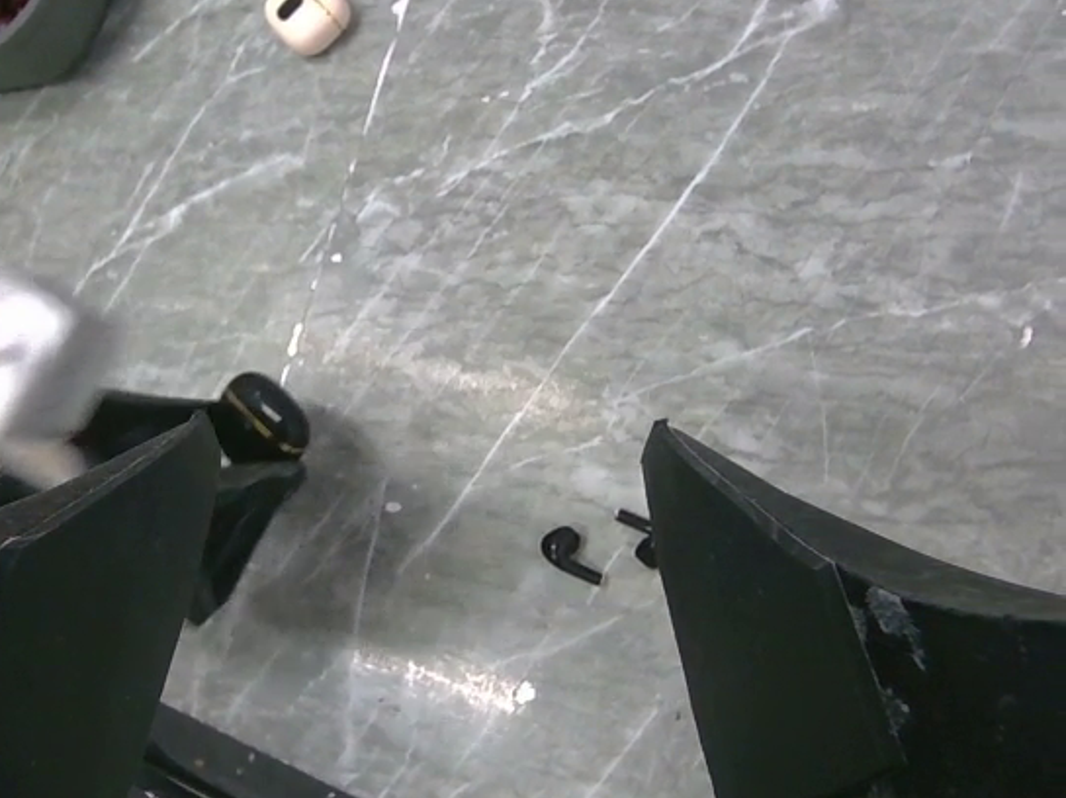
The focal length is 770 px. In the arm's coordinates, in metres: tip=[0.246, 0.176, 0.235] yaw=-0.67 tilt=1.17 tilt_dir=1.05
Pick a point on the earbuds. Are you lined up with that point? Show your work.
Earbuds: at (572, 554)
Where the gripper would land if lowered straight down: (614, 512)
Gap right in the image ≈ -0.020 m
Gap up in the image ≈ -0.018 m
Image right, in the arm's axes = (cos(yaw), sin(yaw)) = (cos(-0.67), sin(-0.67)) = (0.784, -0.621)
Image up, in the arm's axes = (-sin(yaw), cos(yaw)) = (0.621, 0.784)
Move = gap right × image right + gap up × image up = -0.020 × (0.784, -0.621) + (-0.018) × (0.621, 0.784) = (-0.027, -0.002) m
Target = tip + move = (0.246, 0.176) + (-0.027, -0.002) = (0.219, 0.174) m
Length of the move = √((-0.027)² + (-0.002)²) = 0.027 m
Lined up (within 0.02 m)? 0.027 ≥ 0.02, so no
